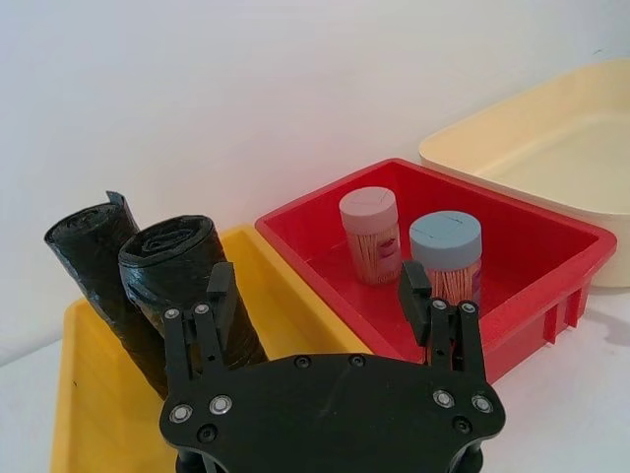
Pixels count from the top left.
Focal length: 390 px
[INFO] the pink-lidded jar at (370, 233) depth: 33 centimetres
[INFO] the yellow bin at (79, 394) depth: 25 centimetres
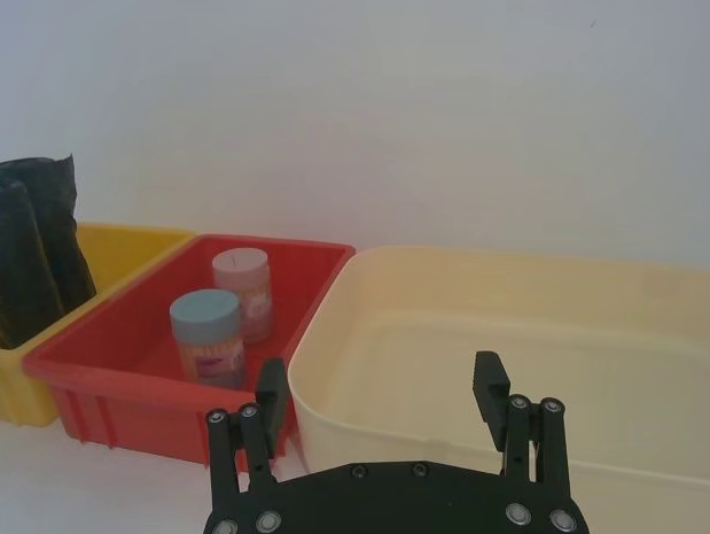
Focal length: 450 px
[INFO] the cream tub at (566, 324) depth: 42 centimetres
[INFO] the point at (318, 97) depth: 47 centimetres
